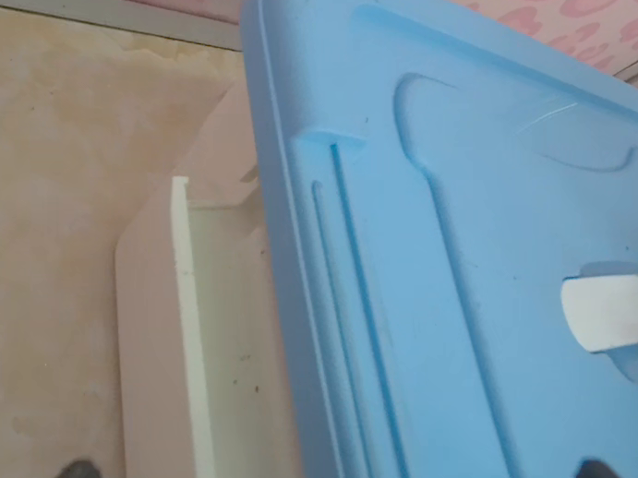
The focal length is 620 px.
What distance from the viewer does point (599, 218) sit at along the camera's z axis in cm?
26.2

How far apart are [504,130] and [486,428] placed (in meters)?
0.109

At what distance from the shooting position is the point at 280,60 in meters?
0.172

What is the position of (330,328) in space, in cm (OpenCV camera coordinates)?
(0.3, 1.9, 14.9)

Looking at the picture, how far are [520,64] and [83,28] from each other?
24.0 cm

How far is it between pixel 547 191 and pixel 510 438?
0.102 m

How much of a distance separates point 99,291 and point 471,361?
190mm

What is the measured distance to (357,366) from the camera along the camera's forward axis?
0.148 metres

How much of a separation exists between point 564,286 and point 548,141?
2.55 inches

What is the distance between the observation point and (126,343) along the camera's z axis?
0.947 feet

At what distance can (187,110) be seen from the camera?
36.7 cm

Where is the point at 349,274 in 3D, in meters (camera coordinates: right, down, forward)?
(0.008, 0.007, 0.157)

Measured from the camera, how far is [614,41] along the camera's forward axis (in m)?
0.685

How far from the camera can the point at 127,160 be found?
0.331m

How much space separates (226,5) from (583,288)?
12.25 inches

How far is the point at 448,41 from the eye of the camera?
225 millimetres

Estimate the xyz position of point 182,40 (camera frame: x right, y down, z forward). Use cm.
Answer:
(-8.8, -12.0, 38.6)

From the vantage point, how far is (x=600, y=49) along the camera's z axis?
69.7 cm
